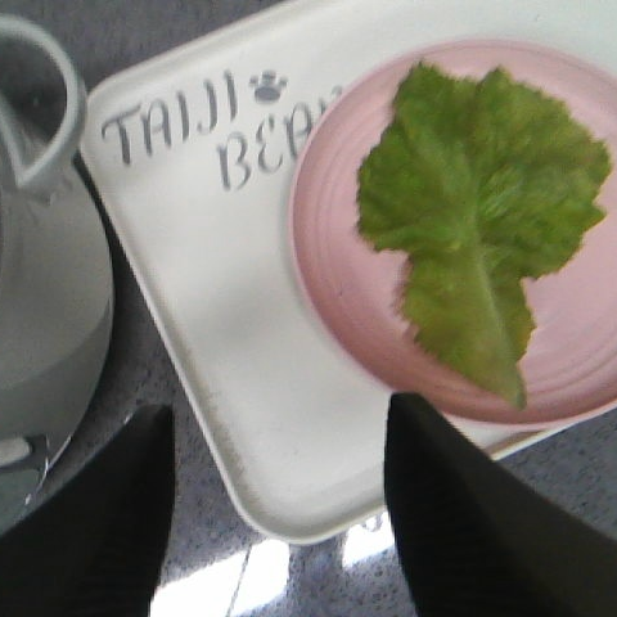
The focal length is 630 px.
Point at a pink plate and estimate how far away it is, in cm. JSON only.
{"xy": [615, 315], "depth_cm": 31.7}
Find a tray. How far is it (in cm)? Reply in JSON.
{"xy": [197, 131], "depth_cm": 35.1}
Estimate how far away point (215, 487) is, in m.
0.315
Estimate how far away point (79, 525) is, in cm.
7.5
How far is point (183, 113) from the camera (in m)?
0.353
